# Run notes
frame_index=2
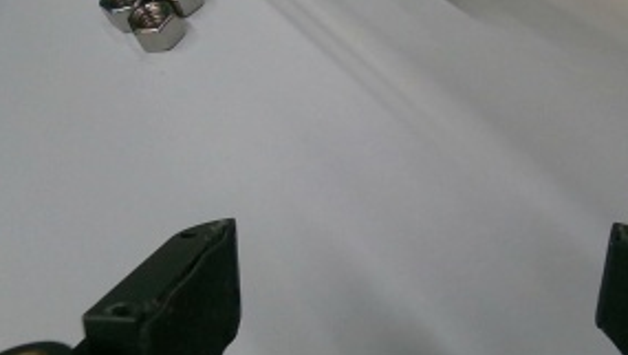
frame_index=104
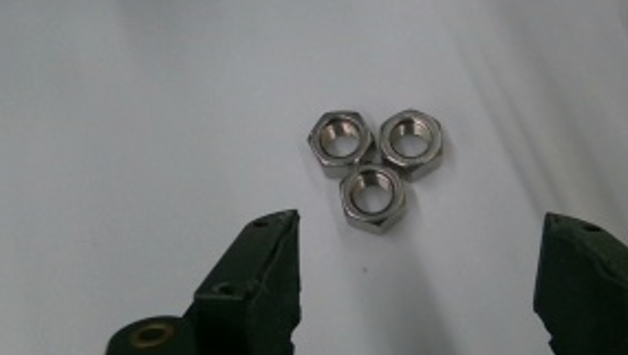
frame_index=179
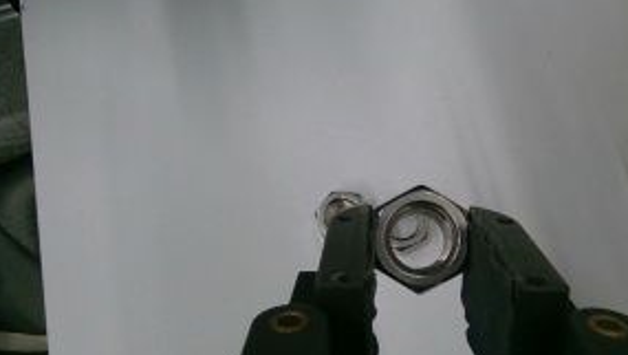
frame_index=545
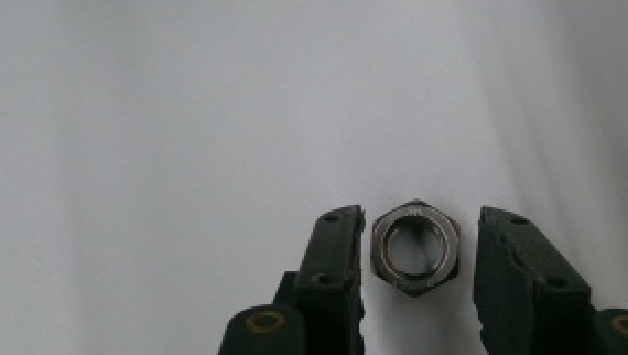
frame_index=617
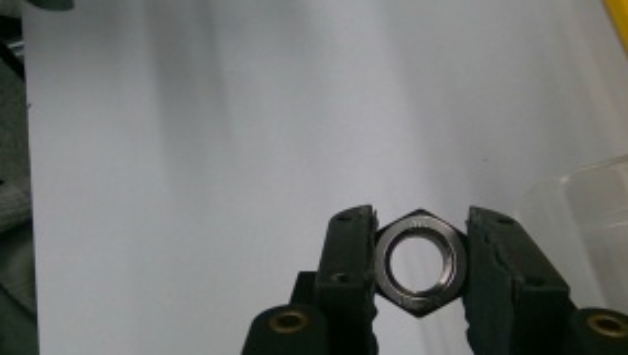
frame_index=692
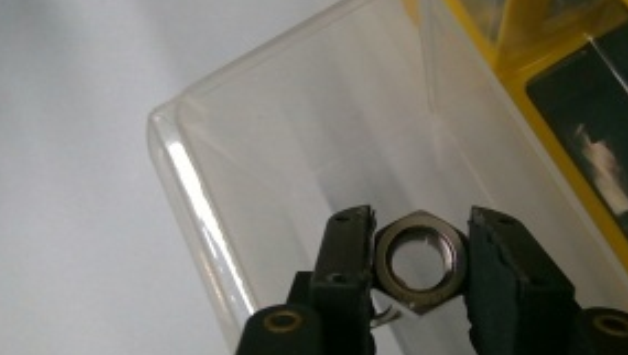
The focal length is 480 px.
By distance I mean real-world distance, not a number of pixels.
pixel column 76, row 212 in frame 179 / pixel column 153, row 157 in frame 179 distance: 1.7 in
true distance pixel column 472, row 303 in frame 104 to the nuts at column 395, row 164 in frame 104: 2.1 in
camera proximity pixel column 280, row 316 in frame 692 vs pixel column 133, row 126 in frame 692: pixel column 280, row 316 in frame 692
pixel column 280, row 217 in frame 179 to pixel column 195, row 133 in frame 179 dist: 2.4 in
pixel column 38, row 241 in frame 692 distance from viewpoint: 9.6 in
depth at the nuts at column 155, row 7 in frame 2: 9.5 in
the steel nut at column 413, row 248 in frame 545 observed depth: 4.8 in
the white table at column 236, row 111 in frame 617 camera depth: 11.3 in
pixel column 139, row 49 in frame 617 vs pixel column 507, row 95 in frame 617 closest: pixel column 507, row 95 in frame 617
